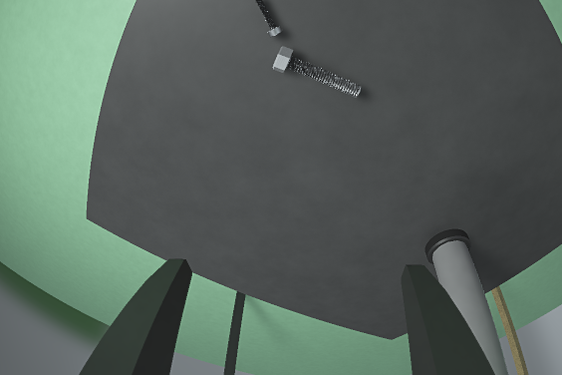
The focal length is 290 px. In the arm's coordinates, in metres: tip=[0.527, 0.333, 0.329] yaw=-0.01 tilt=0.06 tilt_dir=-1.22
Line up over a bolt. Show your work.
Bolt: at (314, 72)
Where the gripper would land: (308, 70)
Offset right in the picture ~ 0.007 m
Offset up in the picture ~ -0.002 m
Picture right, in the arm's axes = (cos(yaw), sin(yaw)) = (cos(-0.01), sin(-0.01)) = (1.000, -0.010)
Picture up, in the arm's axes = (-sin(yaw), cos(yaw)) = (0.010, 1.000)
Move = offset right * picture right + offset up * picture up = 0.007 * (1.000, -0.010) + (-0.002) * (0.010, 1.000) = (0.007, -0.002) m
Goal = tip + move = (0.527, 0.333) + (0.007, -0.002) = (0.534, 0.331) m
Distance to move = sqrt(0.007**2 + (-0.002)**2) = 0.007 m
Lined up before moving (within 0.02 m)? 0.007 < 0.02, so yes
